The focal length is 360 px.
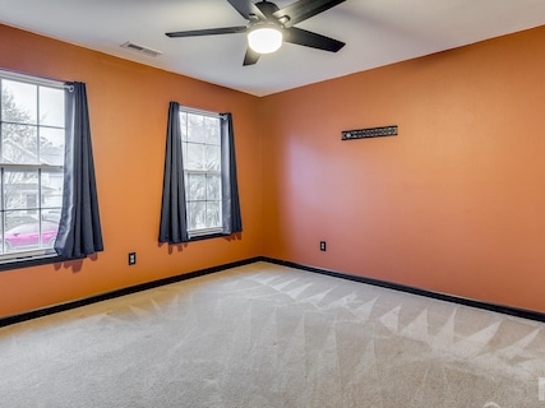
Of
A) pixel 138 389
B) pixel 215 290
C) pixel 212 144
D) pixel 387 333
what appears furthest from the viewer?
pixel 212 144

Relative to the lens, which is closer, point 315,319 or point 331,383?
point 331,383

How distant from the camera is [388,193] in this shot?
13.0ft

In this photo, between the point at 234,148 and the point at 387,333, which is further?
the point at 234,148

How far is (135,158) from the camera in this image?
148 inches

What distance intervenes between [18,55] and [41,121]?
564 millimetres

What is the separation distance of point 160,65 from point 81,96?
37.1 inches

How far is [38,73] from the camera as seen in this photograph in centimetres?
300

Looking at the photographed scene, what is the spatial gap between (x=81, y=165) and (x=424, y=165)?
331 cm

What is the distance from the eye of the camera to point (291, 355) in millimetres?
2505

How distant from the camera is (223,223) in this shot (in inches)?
186

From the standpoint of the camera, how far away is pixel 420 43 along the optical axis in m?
3.27

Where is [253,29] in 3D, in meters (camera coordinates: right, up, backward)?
(-0.12, 1.08, -2.17)

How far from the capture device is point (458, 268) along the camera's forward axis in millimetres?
3515

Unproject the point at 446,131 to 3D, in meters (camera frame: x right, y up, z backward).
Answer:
(1.68, 0.71, -3.52)

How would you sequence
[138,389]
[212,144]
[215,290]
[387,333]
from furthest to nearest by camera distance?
[212,144] → [215,290] → [387,333] → [138,389]

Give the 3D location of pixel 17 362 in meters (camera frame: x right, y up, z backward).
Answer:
(-1.65, -1.02, -2.36)

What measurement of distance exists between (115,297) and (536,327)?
12.1 feet

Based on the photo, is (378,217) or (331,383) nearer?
(331,383)

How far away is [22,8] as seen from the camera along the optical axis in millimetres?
2495

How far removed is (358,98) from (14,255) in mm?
3730

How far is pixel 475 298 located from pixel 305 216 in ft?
6.72

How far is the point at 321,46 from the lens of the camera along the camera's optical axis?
2.52 m
